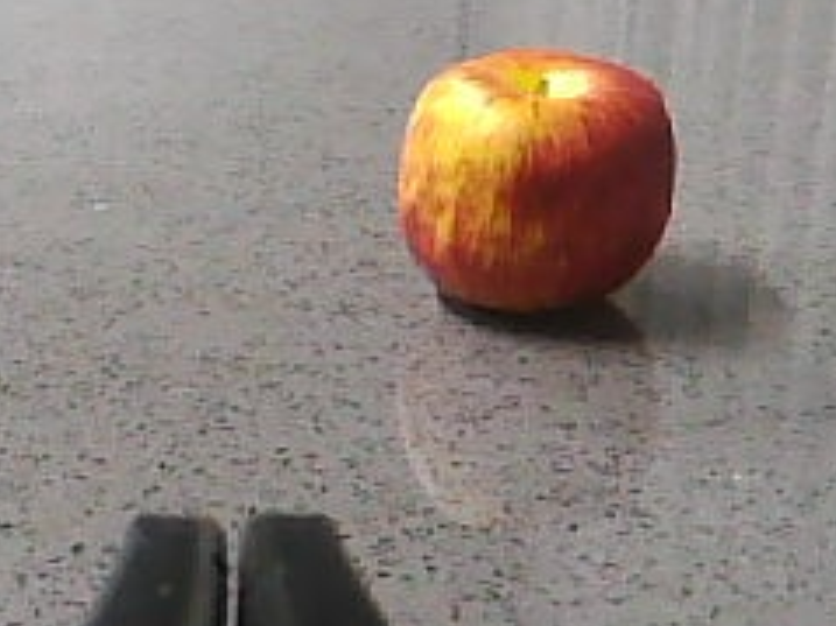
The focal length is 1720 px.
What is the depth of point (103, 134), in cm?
61.9
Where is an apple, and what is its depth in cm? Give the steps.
Pixel: (536, 152)
Edges: (400, 181), (673, 181)
Size in pixels = 673 - 400 = 273 px
Actual size ~ 7.0 cm
Depth = focal length * actual size / size in pixels = 1720 * 7.0 / 273 = 44.1 cm
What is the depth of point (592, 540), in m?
0.36
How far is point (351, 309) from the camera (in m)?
0.47
